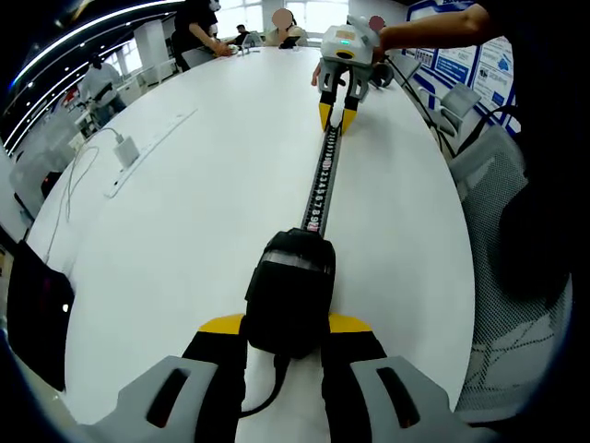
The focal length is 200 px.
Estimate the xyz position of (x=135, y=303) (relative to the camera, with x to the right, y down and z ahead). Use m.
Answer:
(-0.178, 0.091, 0.159)

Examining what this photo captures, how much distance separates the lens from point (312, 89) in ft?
1.486

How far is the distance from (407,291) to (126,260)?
1.122ft

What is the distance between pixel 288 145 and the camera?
0.292 metres

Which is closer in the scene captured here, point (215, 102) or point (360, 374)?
point (360, 374)

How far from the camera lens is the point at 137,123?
1.353ft

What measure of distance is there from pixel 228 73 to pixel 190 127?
50.3 cm

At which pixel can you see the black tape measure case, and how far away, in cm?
[292, 291], 9.2 cm

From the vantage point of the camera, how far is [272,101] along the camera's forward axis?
0.397m

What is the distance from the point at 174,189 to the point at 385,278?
0.297 meters

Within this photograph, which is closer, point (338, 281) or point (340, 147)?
point (338, 281)

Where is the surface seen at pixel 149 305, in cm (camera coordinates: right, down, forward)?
(-15.5, 8.9, 16.0)

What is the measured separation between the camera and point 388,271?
0.615 ft

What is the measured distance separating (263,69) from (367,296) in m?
0.847

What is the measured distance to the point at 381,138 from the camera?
315mm

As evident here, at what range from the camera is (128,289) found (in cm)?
16.6

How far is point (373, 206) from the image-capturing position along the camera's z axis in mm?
231
